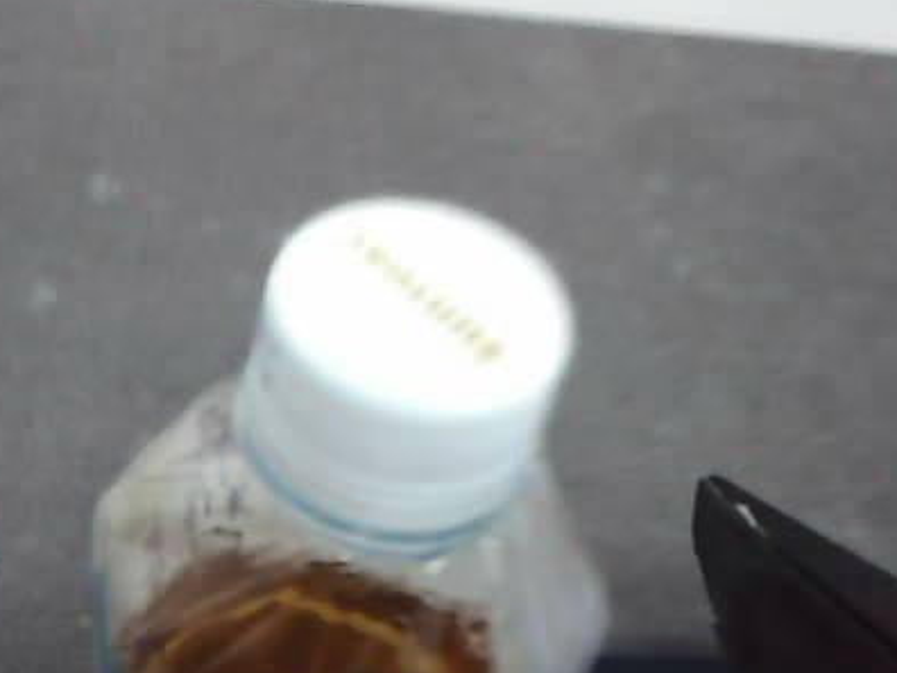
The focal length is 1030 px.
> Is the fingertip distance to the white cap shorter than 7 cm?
Yes.
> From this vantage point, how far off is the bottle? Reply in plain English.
Depth: 10.0 cm.
